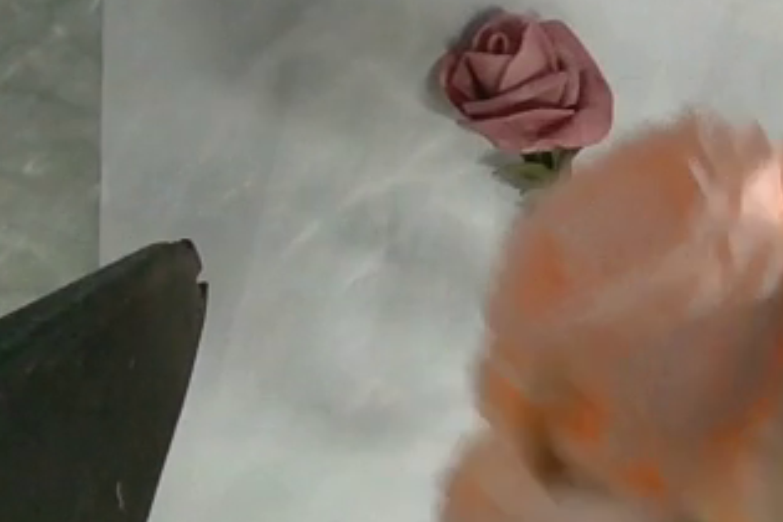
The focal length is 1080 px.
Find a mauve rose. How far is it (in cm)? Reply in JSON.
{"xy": [523, 83], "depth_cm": 31.9}
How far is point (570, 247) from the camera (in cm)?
14.6
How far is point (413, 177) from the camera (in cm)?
34.4
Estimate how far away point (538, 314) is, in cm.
14.6
